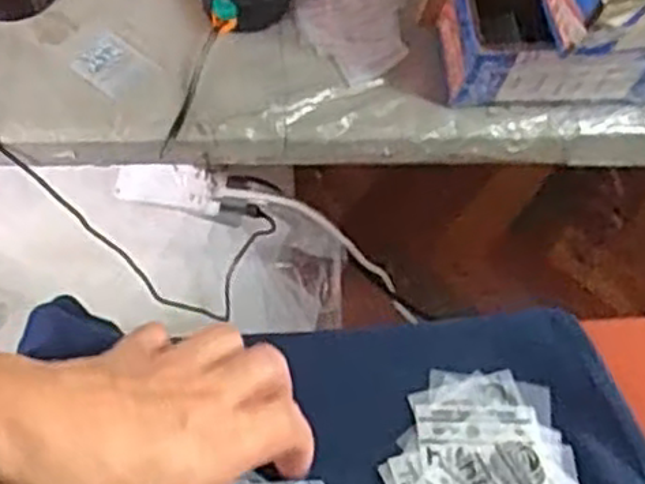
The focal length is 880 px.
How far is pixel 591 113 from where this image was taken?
0.68m

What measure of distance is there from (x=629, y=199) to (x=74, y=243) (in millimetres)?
877

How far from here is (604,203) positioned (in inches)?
56.80

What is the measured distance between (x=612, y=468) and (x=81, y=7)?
50.6 cm

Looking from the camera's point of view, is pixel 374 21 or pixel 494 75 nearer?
pixel 494 75

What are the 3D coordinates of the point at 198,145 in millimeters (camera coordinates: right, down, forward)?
(-92, -72, 646)

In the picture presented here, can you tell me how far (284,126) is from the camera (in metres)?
0.65

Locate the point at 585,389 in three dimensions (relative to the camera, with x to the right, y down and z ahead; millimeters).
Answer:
(124, 69, 451)

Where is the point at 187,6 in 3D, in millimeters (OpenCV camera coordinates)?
(-106, -186, 678)

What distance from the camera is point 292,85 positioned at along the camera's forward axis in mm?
663

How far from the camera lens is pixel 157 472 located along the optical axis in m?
0.33

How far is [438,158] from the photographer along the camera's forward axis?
671 mm

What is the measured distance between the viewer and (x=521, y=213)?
1463 mm

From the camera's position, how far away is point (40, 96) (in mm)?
648

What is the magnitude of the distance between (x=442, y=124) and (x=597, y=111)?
0.12 m

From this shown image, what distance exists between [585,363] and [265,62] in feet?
1.11

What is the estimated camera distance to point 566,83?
25.49 inches

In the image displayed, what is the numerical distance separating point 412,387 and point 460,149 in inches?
10.74

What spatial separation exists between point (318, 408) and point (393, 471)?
0.04m
